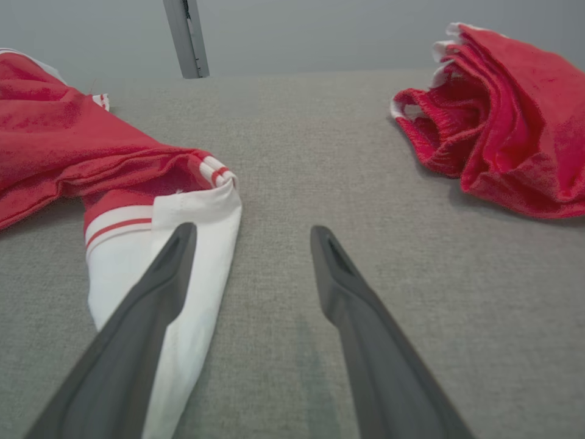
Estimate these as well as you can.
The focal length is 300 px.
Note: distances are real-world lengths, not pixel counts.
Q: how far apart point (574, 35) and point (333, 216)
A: 723mm
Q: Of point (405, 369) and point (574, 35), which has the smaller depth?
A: point (405, 369)
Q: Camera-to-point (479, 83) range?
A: 192mm
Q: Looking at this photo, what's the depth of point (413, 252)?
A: 172mm
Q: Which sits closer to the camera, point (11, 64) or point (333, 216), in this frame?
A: point (333, 216)
